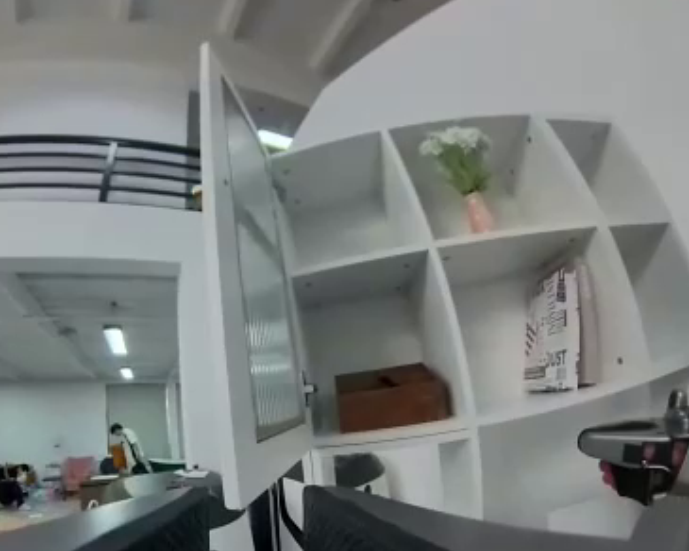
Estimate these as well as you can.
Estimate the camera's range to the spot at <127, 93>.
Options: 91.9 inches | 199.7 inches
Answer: 91.9 inches
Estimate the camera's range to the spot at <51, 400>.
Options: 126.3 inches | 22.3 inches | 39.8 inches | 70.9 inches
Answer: 126.3 inches
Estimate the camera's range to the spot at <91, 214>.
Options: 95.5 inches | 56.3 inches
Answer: 56.3 inches
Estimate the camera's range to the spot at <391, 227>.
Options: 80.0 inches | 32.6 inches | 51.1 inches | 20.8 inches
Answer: 32.6 inches
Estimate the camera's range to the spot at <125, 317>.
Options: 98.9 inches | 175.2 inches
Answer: 98.9 inches
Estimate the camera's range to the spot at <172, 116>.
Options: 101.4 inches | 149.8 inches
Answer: 101.4 inches
